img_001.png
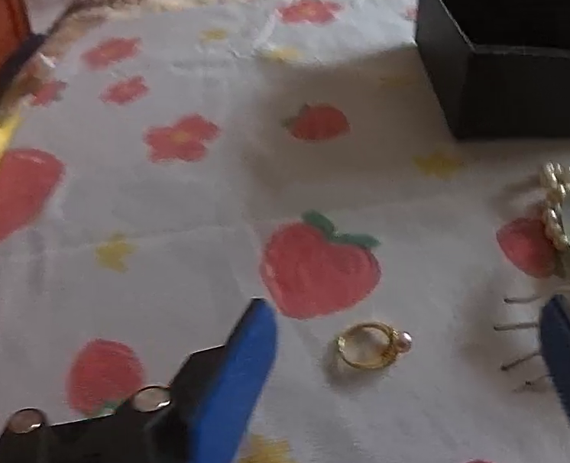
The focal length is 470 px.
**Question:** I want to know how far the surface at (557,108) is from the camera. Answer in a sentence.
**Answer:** From the lens, the surface at (557,108) is about 21.7 cm away.

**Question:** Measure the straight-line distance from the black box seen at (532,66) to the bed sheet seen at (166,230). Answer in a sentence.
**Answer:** A string stretched from the black box seen at (532,66) to the bed sheet seen at (166,230) would measure 19.5 cm.

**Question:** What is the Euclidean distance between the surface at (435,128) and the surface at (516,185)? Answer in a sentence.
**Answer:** In the real scene, the surface at (435,128) and the surface at (516,185) are separated by 5.9 cm, point to point.

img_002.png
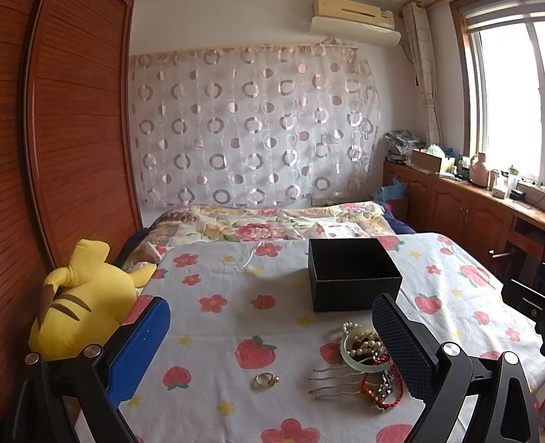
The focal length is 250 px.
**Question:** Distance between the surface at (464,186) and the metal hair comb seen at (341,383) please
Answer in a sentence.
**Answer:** Between the surface at (464,186) and the metal hair comb seen at (341,383), the distance is 166.8 cm.

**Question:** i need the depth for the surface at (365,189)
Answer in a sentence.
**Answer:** The distance from the camera to the surface at (365,189) is 231.8 cm.

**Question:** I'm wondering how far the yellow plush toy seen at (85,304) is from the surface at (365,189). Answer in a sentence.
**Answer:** The straight-line distance between the surface at (365,189) and the yellow plush toy seen at (85,304) is 237.0 cm.

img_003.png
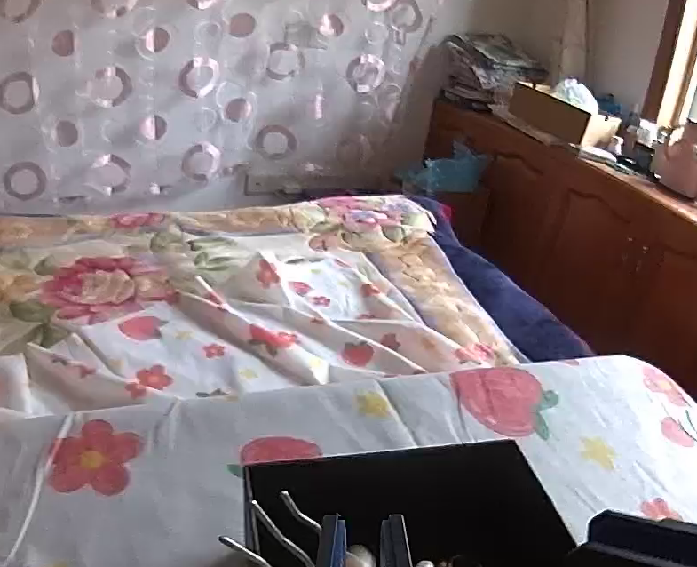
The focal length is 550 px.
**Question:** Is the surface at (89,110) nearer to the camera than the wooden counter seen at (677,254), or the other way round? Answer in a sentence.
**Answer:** Comparing the wooden counter seen at (677,254) and the surface at (89,110), the smaller distance from the camera belongs to the wooden counter seen at (677,254).

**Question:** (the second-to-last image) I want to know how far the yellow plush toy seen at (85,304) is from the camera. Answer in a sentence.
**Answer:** Relative to the camera, the yellow plush toy seen at (85,304) sits at a depth of 45.5 cm.

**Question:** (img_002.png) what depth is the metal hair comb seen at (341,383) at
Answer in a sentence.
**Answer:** The metal hair comb seen at (341,383) is at a depth of 22.3 cm.

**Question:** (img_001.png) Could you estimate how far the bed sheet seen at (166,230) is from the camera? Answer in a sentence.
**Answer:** The range from the camera to the bed sheet seen at (166,230) is 21.5 cm.

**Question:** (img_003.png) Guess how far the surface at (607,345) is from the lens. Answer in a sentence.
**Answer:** The surface at (607,345) is at a depth of 146.8 cm.

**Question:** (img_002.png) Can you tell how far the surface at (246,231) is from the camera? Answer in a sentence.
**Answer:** From the lens, the surface at (246,231) is about 129.1 cm away.

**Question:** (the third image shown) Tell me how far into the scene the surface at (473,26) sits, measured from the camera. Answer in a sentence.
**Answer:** Seen from the camera, the surface at (473,26) lies at a depth of 208.2 cm.

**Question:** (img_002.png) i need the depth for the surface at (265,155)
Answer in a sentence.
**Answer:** The surface at (265,155) appears at a camera distance of 214.4 cm.

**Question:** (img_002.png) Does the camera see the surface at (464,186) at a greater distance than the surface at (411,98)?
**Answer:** No.

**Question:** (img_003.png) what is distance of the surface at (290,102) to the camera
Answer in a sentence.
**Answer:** The surface at (290,102) is at a depth of 196.0 cm.

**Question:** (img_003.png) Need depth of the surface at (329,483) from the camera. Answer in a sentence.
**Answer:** Seen from the camera, the surface at (329,483) lies at a depth of 21.7 cm.

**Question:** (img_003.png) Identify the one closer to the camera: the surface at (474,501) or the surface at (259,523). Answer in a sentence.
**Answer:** For the surface at (474,501) versus the surface at (259,523), closer to the camera is the surface at (259,523).

